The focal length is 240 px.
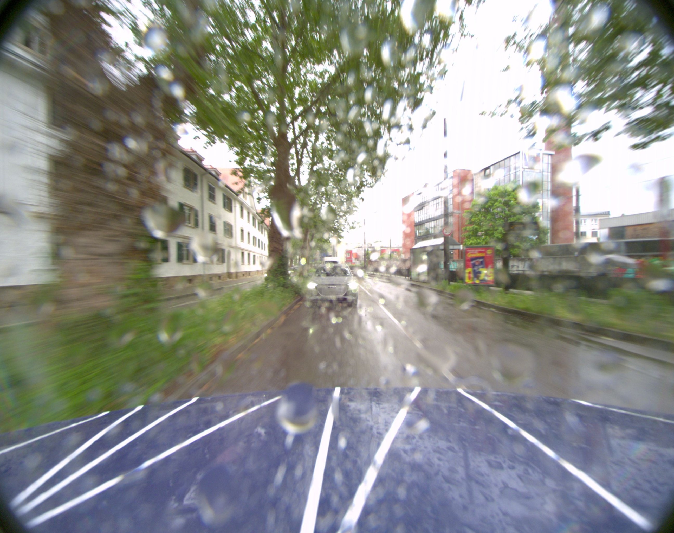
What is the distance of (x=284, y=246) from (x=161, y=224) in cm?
771

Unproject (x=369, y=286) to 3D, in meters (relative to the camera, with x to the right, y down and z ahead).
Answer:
(2.32, 1.31, 17.54)

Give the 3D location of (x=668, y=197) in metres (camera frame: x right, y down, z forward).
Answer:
(8.61, -1.85, 6.17)

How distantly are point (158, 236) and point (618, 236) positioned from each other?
31.2 metres

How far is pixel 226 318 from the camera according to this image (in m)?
6.16

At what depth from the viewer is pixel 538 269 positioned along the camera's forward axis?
18.4 meters

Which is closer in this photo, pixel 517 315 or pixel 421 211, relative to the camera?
pixel 517 315

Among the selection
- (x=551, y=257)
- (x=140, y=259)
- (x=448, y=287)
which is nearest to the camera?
(x=140, y=259)

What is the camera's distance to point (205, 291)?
15.8 meters

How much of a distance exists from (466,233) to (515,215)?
10616 mm

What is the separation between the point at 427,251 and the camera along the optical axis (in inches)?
677

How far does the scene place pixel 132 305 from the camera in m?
3.12

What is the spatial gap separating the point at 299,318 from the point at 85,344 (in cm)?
517

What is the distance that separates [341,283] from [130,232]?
21.5 ft

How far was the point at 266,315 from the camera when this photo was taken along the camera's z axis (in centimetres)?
711

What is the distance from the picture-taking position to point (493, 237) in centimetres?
3166

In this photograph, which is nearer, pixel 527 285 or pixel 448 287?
pixel 527 285

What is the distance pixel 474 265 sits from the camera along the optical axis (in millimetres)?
11117

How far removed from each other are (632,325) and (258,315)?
9.01 m

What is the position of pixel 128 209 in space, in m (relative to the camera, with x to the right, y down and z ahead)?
(-2.65, -0.75, 2.99)

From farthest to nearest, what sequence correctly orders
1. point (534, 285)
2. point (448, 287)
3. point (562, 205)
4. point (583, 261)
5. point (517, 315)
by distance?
1. point (562, 205)
2. point (583, 261)
3. point (448, 287)
4. point (534, 285)
5. point (517, 315)

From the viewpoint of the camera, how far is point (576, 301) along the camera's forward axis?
8.15m

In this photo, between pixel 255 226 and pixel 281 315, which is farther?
pixel 255 226
